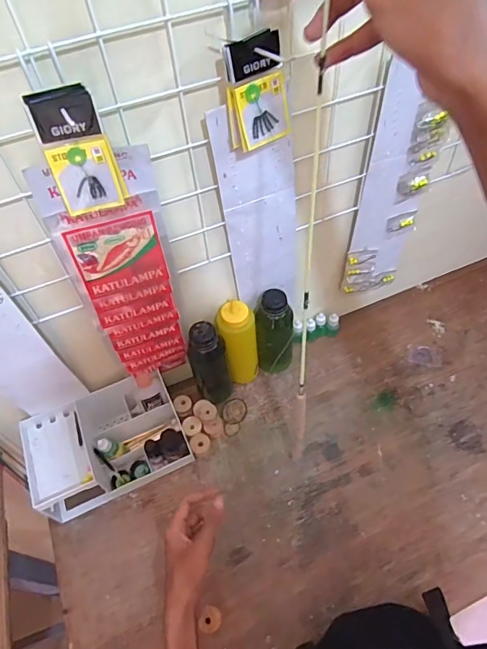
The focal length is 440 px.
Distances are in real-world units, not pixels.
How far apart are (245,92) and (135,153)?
4.71 inches

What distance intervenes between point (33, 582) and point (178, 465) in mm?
291

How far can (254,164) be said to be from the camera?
509 millimetres

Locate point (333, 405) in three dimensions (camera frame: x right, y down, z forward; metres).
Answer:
(0.158, 0.142, 0.779)

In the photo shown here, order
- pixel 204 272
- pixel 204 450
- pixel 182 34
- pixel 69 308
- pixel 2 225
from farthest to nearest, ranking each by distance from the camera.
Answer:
pixel 204 450 > pixel 204 272 > pixel 69 308 > pixel 2 225 > pixel 182 34

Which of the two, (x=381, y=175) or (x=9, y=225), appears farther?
(x=381, y=175)

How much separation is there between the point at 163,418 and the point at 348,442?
31.3 centimetres

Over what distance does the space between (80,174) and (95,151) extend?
0.025m

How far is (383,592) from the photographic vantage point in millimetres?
618

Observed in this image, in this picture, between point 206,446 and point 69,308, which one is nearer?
point 69,308

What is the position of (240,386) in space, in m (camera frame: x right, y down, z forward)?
(-0.005, 0.113, 0.815)

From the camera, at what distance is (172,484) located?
71.5 cm

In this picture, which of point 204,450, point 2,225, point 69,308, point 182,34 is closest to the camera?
point 182,34

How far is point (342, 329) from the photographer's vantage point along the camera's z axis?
2.882ft

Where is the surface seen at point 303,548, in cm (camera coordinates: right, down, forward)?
(8.6, 32.3, 64.3)

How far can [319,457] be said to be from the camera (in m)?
0.733

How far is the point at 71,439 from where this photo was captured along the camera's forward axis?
68.3 cm

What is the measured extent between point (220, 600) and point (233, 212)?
525 millimetres

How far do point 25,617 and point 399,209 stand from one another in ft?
3.996

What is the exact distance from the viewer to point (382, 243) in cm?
71.3

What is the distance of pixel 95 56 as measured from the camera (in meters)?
0.380

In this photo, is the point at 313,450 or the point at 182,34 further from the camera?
the point at 313,450

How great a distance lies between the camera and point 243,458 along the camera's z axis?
0.738 meters
